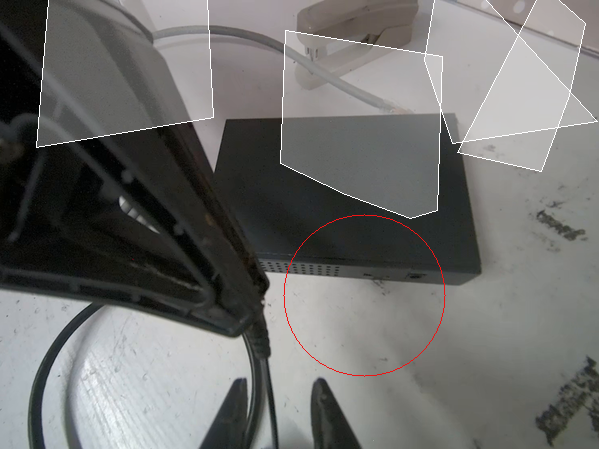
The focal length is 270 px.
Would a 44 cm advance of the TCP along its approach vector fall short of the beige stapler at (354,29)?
No
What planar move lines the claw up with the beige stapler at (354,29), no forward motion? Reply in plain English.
6.1 cm right and 12.8 cm up, roughly.
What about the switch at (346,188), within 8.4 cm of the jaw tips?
No
